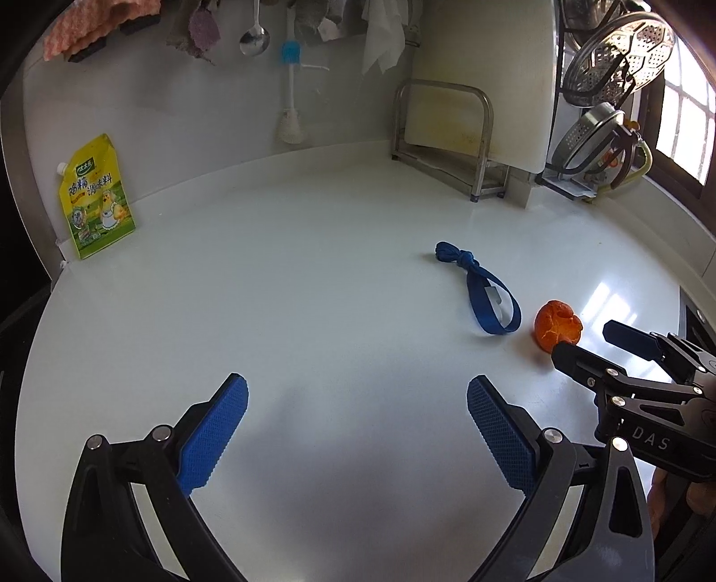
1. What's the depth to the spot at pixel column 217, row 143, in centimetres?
~33.7cm
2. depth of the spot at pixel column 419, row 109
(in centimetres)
~38.2cm
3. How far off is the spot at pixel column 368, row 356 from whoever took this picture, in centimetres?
~17.9cm
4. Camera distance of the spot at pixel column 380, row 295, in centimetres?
~22.0cm
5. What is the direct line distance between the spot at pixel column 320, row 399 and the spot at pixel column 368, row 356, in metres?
~0.043m
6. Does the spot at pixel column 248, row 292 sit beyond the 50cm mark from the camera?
no
